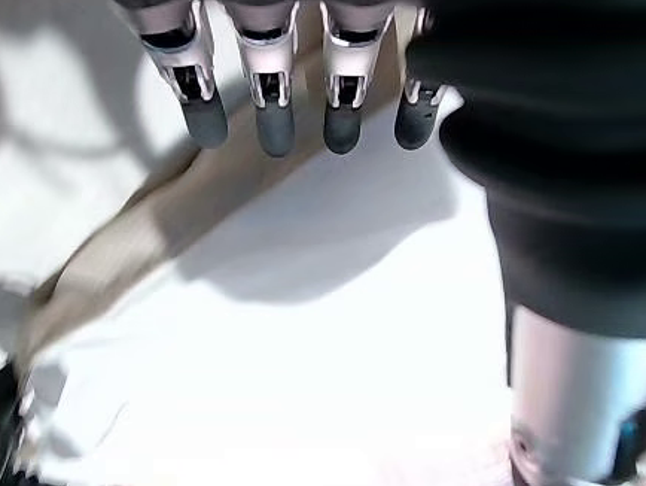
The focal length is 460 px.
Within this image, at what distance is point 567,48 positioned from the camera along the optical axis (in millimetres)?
51

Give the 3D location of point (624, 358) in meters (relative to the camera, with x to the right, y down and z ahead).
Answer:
(0.042, 0.016, 0.068)

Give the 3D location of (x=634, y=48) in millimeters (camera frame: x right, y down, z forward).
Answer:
(30, -19, 49)

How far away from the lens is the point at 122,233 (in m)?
0.245

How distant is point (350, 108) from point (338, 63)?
2.3cm

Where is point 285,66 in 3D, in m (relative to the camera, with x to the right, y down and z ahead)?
(-0.012, -0.052, 0.140)

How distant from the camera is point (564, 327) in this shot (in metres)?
0.071

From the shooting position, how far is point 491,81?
0.059 metres

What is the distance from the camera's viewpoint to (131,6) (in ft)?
0.272

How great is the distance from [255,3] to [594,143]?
2.09 inches

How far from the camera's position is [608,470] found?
7.9cm

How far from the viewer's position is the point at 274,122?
162mm

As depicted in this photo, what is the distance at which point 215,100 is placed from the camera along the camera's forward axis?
0.471ft

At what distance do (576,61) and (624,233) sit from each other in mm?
23

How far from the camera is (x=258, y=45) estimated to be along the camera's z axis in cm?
12.9
